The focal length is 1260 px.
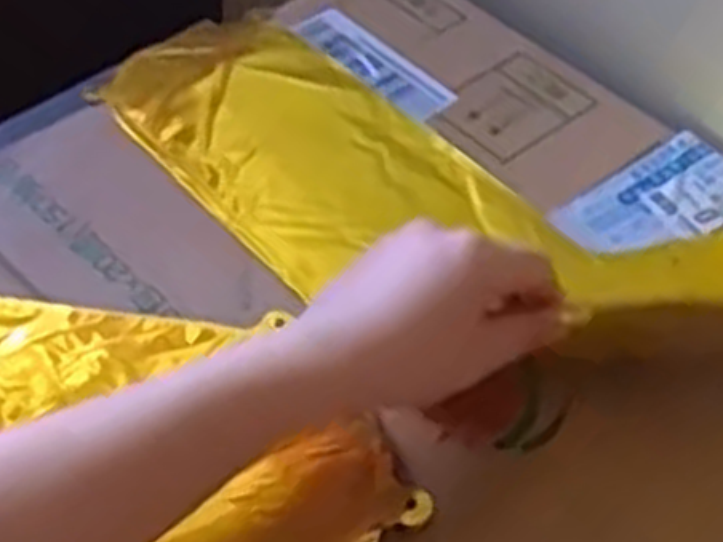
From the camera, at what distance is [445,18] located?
73.2cm

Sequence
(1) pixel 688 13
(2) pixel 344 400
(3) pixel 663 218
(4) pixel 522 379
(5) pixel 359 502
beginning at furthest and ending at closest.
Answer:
1. (1) pixel 688 13
2. (3) pixel 663 218
3. (4) pixel 522 379
4. (5) pixel 359 502
5. (2) pixel 344 400

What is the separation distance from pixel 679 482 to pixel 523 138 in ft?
0.726

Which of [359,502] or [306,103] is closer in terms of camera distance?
[359,502]

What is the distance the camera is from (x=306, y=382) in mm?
432

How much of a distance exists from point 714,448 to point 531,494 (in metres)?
0.085

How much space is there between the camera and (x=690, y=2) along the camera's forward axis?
92.1 centimetres

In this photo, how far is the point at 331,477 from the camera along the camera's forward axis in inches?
19.84

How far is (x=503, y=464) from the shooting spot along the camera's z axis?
1.711 feet

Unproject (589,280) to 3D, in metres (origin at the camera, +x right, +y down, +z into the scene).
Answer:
(0.106, 0.005, 0.592)

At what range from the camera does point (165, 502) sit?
0.412 m

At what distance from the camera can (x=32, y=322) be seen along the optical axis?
541mm

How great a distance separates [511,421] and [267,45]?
27.0cm

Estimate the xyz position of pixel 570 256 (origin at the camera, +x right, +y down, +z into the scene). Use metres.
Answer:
(0.099, -0.007, 0.606)

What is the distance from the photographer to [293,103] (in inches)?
26.09

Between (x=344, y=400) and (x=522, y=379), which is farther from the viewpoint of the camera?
(x=522, y=379)

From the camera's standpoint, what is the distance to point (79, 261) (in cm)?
57.7

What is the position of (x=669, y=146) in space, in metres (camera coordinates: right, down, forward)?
(0.160, -0.065, 0.671)

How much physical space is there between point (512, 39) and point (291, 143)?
15.9 cm

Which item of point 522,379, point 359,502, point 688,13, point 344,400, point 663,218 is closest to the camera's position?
point 344,400

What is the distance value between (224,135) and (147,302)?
12.2 cm

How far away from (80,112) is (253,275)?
155mm

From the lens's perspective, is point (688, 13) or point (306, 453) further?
point (688, 13)
